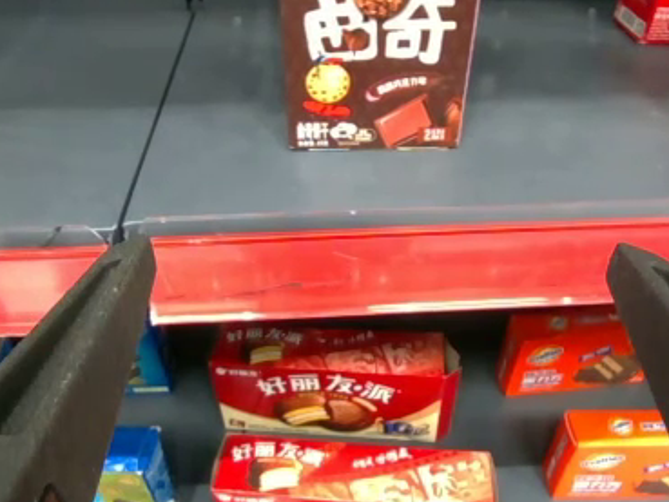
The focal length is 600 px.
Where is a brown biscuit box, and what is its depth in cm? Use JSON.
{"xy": [379, 4], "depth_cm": 27.0}
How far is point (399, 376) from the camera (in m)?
0.597
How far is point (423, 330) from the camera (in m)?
0.687
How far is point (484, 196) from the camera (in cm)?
28.5
